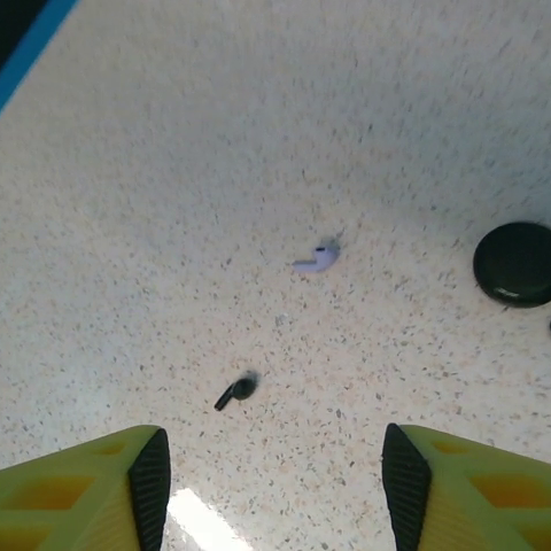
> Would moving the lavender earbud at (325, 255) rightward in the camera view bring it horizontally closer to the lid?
Yes
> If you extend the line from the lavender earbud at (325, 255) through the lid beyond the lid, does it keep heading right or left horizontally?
Right
